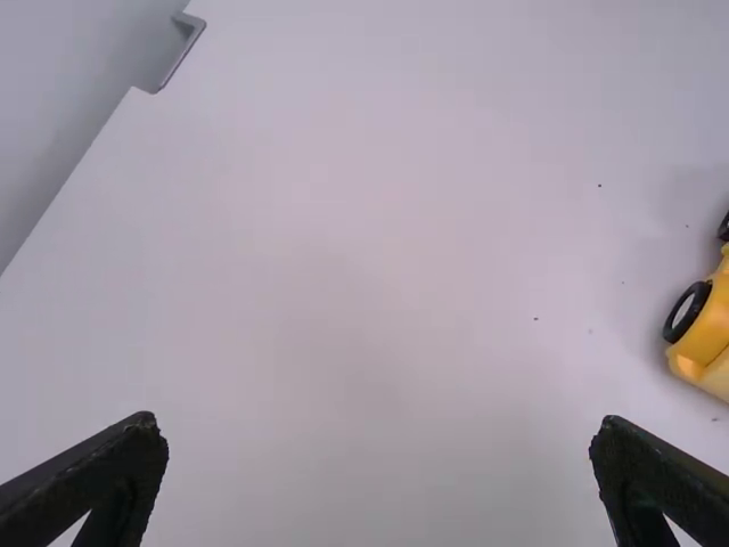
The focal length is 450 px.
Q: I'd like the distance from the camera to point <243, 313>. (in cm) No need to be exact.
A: 24
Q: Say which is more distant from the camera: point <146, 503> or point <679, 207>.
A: point <679, 207>
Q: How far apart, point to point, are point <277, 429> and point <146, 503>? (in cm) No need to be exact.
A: 14
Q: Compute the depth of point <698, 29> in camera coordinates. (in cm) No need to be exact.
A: 22
